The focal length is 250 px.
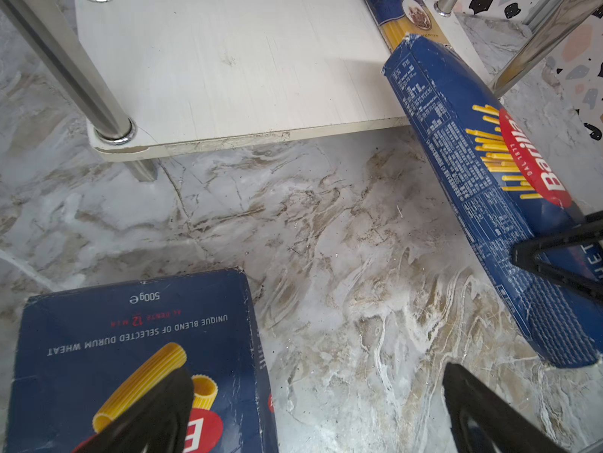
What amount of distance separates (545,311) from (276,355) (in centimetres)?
22.4

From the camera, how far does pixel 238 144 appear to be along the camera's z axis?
26.0 cm

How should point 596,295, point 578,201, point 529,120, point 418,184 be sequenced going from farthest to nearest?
point 529,120
point 578,201
point 418,184
point 596,295

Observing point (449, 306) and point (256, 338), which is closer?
point (256, 338)

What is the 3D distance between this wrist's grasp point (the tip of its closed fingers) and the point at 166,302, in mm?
137

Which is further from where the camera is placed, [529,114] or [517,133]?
[529,114]

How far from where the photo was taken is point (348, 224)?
1.018 ft

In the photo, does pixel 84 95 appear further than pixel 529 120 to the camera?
No

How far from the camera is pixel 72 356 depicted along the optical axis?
168 millimetres

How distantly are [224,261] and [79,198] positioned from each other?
0.152 m

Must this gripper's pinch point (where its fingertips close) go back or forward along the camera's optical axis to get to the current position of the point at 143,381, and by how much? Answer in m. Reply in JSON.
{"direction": "forward", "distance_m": 0.076}

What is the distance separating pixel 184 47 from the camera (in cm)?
27.5

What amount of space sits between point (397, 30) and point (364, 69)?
0.230ft

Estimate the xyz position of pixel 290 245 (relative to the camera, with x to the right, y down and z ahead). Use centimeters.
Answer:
(-1.2, 2.1, 29.0)

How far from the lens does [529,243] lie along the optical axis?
0.554 feet

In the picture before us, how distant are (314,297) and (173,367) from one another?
14.2cm

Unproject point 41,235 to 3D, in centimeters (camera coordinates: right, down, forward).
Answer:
(-23.9, 0.8, 25.3)

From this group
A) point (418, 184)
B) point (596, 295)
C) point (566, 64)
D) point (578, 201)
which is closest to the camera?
point (596, 295)

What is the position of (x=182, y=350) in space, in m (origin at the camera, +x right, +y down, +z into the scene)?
(-0.081, 0.080, 0.178)

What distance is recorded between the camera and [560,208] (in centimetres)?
16.5

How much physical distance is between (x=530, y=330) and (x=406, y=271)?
5.30 inches

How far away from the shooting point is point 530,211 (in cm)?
17.2

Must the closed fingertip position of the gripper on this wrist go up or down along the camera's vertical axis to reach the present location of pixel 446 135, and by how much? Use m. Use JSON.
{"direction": "up", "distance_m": 0.124}

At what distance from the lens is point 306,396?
0.240 m

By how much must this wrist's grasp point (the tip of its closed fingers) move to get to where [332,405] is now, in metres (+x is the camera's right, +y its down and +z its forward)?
(0.024, 0.110, 0.148)

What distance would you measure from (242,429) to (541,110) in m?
0.688

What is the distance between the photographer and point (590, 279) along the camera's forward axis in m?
0.153
